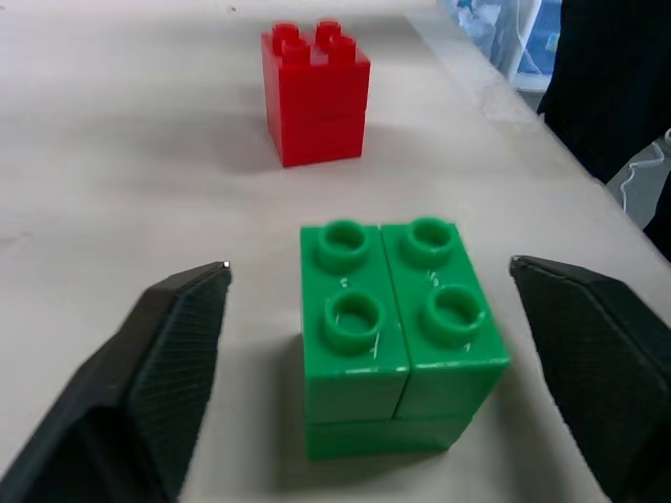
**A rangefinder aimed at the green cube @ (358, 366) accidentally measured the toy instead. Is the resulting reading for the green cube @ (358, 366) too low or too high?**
too high

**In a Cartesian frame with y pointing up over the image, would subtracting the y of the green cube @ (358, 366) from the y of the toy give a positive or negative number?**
positive

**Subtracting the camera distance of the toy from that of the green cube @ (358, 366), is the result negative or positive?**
negative

